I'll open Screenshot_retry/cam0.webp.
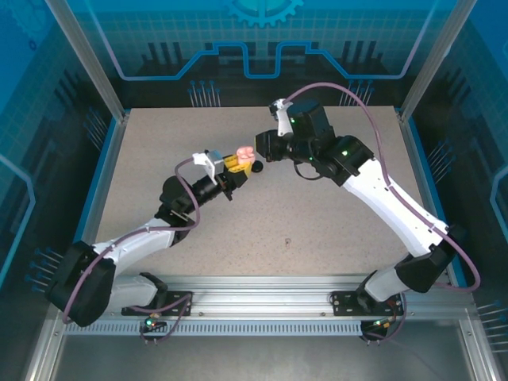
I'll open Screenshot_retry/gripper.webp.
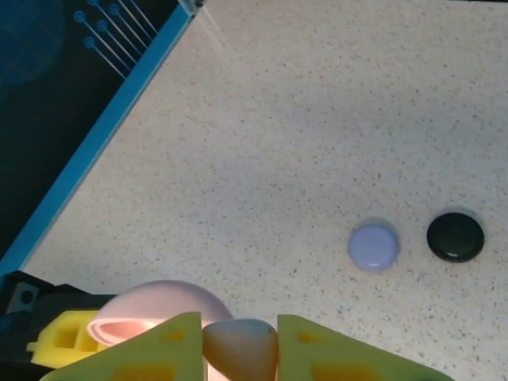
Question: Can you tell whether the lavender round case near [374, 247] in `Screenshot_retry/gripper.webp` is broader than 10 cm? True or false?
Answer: False

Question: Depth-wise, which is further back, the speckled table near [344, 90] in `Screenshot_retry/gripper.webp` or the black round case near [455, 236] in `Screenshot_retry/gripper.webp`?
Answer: The speckled table

